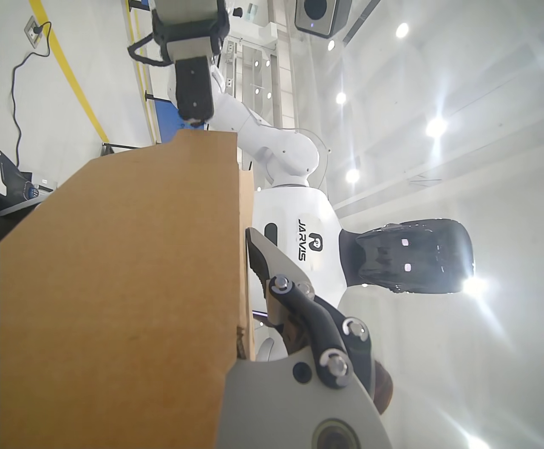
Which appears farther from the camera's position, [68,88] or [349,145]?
[349,145]

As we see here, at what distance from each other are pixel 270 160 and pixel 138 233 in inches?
18.33

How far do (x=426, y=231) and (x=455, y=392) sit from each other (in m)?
5.157

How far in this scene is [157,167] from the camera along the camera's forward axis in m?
0.090

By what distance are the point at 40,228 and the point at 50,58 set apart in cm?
187.9

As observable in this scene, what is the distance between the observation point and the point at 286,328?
0.261 ft

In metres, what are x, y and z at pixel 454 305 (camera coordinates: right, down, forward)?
(3.432, 1.353, 3.354)

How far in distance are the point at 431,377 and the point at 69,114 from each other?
20.610 feet

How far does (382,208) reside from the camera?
437.3 cm

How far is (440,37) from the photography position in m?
3.010

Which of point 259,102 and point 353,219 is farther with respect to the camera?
point 259,102

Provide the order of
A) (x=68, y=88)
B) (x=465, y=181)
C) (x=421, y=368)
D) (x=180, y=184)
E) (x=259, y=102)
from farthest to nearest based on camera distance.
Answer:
(x=259, y=102) > (x=421, y=368) > (x=465, y=181) > (x=68, y=88) > (x=180, y=184)

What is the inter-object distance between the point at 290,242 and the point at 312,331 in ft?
0.933

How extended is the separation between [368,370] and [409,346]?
5343 millimetres

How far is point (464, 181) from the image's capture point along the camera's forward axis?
3.252 m

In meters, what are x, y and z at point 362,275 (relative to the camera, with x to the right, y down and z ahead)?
(0.237, 0.109, 0.463)

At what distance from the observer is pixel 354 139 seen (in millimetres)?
4569

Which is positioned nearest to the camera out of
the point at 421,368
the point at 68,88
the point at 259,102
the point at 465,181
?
the point at 68,88

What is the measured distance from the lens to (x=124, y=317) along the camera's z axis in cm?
4.6

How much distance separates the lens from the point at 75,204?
0.230 ft

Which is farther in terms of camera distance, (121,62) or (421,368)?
(421,368)

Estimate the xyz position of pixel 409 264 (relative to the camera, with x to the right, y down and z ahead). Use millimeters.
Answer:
(304, 73, 404)

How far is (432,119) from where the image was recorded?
3418 millimetres
